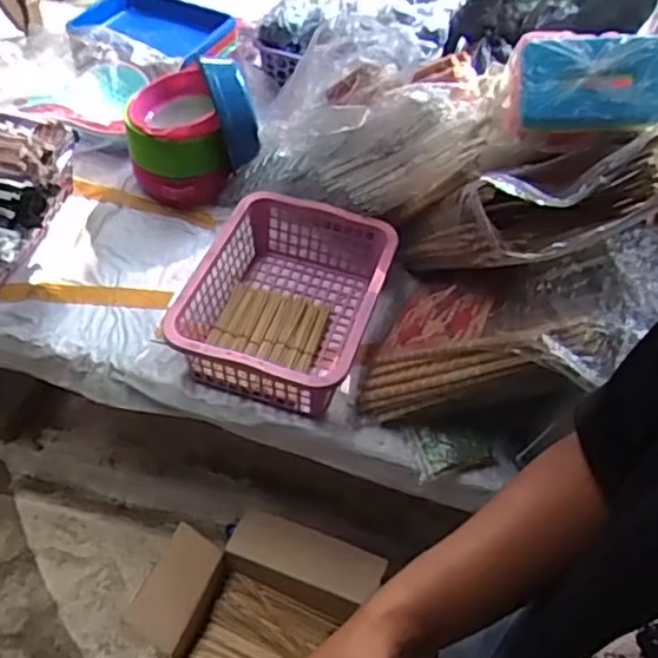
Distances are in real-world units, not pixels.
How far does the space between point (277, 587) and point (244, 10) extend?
1.634 m

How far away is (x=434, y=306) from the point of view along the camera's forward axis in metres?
1.157

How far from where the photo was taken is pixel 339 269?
1341 millimetres

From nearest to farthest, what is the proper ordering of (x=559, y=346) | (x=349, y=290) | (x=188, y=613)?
(x=559, y=346), (x=188, y=613), (x=349, y=290)

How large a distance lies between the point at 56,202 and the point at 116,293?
0.229 m

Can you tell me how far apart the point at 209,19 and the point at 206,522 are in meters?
1.168

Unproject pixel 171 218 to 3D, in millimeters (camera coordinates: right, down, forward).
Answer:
(-326, -229, 1410)

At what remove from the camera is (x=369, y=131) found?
1.209 m

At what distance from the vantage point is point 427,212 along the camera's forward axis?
1.161 meters

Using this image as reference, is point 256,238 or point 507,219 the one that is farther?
point 256,238

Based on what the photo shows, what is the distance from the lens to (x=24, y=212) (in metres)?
1.089

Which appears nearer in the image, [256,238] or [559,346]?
[559,346]

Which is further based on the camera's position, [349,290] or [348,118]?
[349,290]

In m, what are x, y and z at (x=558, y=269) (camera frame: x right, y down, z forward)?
(0.356, -0.092, 1.054)

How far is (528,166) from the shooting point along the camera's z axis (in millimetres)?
1036

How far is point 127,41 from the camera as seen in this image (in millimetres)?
1387

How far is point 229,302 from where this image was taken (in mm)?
1242

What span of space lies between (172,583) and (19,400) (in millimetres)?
569

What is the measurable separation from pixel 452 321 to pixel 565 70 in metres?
0.410

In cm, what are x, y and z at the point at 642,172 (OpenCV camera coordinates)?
(48.2, -24.1, 104.7)

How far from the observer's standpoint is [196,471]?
145.7 cm

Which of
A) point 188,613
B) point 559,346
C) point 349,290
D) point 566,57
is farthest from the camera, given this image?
point 349,290

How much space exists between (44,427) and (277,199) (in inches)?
29.65
